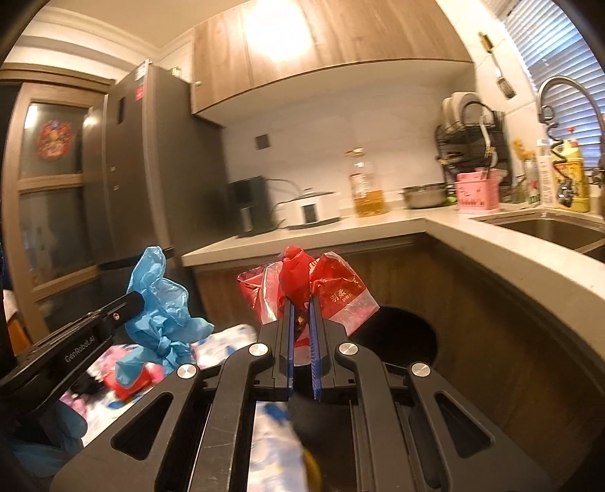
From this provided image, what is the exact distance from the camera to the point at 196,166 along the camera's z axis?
3.588 feet

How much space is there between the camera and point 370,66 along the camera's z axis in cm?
82.9

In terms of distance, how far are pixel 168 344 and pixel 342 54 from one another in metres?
1.213

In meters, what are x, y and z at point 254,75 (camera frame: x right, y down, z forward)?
(-0.232, -0.851, 0.910)

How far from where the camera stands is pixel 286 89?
1010 mm

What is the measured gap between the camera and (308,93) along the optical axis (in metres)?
1.103

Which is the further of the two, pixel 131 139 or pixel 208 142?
pixel 208 142

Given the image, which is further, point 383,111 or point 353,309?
point 383,111

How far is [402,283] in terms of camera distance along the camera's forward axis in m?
0.778

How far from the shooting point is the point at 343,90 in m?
1.109

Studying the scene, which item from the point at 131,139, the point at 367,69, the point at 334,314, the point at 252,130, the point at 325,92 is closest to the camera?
the point at 334,314

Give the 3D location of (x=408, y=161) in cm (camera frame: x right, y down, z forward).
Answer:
(61.5, -49.6, 117.3)

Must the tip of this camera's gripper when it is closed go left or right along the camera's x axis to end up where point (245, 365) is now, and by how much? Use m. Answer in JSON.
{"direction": "left", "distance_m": 0.020}

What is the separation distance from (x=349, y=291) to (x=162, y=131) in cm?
110.5

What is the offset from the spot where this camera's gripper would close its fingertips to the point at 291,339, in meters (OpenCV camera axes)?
(-0.005, 0.000, -0.040)

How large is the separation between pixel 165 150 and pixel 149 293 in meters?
0.969

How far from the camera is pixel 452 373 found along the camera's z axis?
20.09 inches

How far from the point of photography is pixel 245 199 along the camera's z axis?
1176 millimetres

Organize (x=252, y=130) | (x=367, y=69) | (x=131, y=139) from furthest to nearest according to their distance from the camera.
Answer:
(x=252, y=130) → (x=367, y=69) → (x=131, y=139)

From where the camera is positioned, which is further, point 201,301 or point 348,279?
point 201,301

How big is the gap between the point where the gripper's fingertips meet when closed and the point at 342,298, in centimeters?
2.4

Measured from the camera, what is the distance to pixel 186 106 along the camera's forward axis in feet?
3.249

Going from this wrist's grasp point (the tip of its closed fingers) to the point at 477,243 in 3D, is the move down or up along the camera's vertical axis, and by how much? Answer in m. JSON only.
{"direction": "up", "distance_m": 0.043}

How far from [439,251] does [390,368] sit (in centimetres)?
70.3

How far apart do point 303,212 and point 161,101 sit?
2.926 feet

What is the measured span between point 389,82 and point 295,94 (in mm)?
549

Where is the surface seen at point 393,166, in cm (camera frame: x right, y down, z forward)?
(52.7, -46.2, 119.9)
